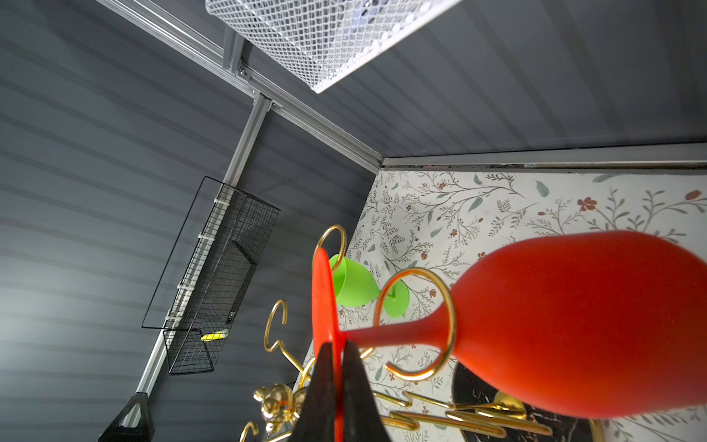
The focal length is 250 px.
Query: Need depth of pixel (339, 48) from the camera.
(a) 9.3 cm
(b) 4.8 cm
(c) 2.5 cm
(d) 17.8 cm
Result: d
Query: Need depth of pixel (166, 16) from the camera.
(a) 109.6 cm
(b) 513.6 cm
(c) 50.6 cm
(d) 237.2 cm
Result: c
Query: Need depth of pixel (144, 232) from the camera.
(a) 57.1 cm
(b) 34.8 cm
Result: a
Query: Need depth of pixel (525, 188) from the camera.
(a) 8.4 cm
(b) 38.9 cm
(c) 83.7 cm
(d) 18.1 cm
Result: b
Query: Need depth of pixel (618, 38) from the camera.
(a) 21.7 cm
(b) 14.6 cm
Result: a
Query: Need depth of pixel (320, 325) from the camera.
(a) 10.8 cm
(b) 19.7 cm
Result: a
